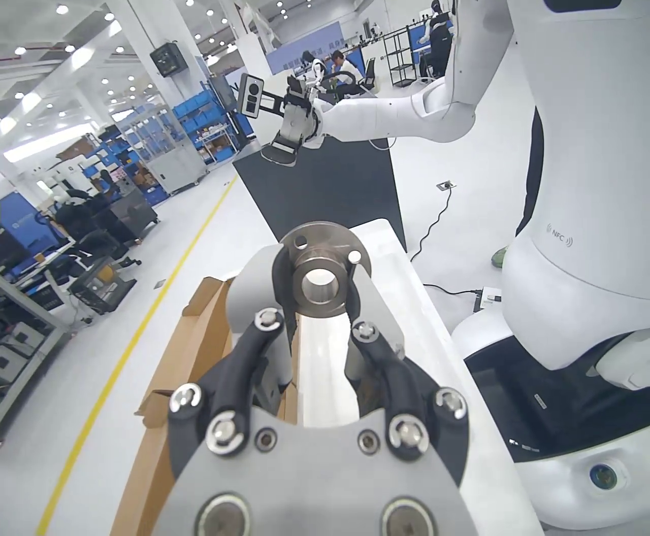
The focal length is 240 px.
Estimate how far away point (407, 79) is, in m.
4.787
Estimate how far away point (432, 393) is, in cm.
7.4
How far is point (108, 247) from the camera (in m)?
2.941
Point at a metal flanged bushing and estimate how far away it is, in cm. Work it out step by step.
Position in the image: (321, 248)
Edge pixels: (318, 221), (340, 314)
Size in the image = √((340 - 318)² + (314 - 221)²) = 96 px
Physical size ≈ 5.2 cm
Depth = focal length · physical size / size in the image = 240 · 5.2 / 96 = 13.0 cm
